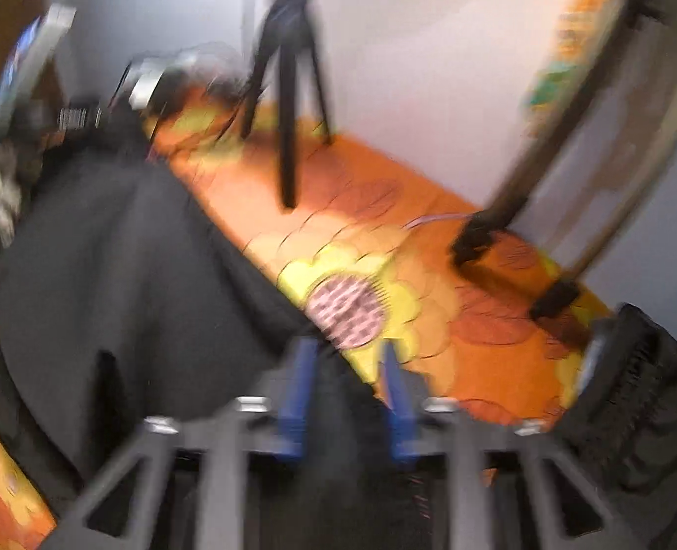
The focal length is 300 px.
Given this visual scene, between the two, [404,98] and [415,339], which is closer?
[415,339]

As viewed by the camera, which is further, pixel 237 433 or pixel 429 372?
pixel 429 372

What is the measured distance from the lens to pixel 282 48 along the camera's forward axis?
0.560ft

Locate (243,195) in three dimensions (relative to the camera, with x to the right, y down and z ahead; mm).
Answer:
(-74, -61, 223)

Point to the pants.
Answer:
(133, 264)

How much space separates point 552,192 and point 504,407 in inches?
7.52

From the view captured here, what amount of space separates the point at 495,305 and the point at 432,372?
7.3 centimetres

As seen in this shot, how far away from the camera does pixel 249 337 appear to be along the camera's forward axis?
0.14m

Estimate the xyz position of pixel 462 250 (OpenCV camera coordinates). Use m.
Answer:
(0.087, -0.017, 0.202)

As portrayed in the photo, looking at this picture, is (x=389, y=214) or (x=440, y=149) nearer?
(x=389, y=214)

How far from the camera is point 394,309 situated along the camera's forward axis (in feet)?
0.60

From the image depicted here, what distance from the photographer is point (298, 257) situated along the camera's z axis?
19.5cm

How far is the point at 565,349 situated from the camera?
17.8cm

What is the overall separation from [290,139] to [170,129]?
171 mm

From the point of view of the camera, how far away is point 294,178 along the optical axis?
0.760ft

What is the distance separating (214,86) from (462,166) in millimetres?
327

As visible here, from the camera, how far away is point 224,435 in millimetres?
64

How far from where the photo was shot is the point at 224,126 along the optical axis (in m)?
0.28
